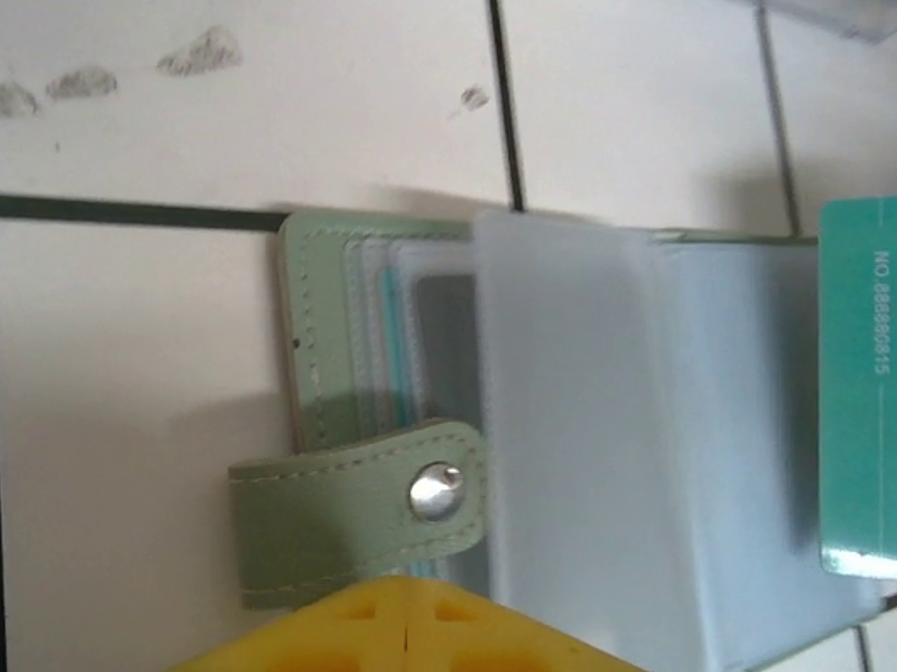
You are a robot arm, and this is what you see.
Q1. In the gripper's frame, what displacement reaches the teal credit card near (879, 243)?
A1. Right by 10.4 cm, up by 3.2 cm, forward by 7.4 cm.

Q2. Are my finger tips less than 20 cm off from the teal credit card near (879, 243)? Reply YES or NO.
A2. YES.

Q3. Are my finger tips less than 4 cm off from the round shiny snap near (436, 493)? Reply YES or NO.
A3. YES.

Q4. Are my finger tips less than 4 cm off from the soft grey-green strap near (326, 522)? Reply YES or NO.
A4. YES.

